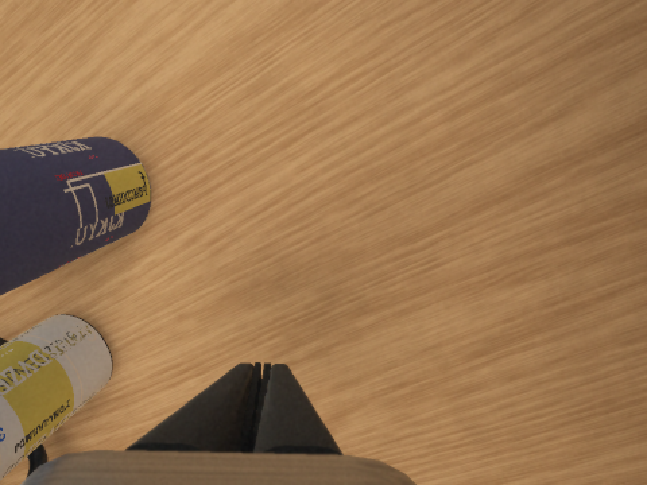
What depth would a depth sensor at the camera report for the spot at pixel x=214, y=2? ~216 millimeters
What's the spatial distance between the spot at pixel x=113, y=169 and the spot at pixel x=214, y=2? ~87 millimeters
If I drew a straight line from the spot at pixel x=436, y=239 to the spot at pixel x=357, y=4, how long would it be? ~106 millimeters
